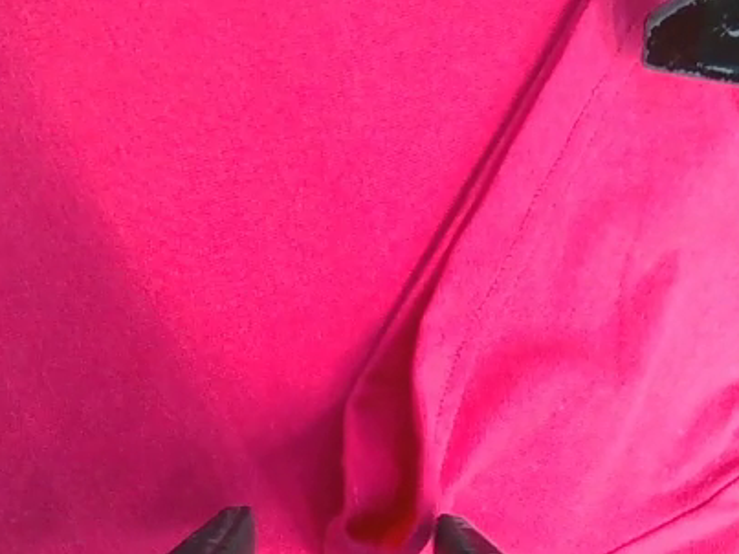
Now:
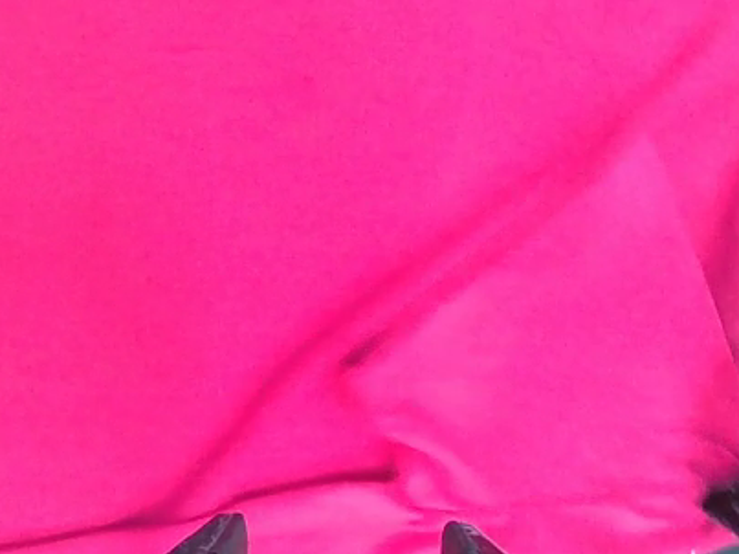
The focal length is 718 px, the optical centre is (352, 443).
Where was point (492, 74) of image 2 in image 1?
out of view
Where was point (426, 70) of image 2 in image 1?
out of view
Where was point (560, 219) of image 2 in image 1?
[458, 69]
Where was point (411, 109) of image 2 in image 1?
out of view
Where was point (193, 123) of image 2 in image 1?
out of view
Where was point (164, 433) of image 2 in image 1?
out of view
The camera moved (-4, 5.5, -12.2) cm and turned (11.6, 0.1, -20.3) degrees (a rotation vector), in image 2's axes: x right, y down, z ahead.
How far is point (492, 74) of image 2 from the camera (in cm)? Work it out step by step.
Same point in image 1: out of view, so can't triangulate
Depth by eye ≈ 26.4 cm
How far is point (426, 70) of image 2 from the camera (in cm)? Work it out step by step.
Same point in image 1: out of view, so can't triangulate
Depth by eye ≈ 25.3 cm
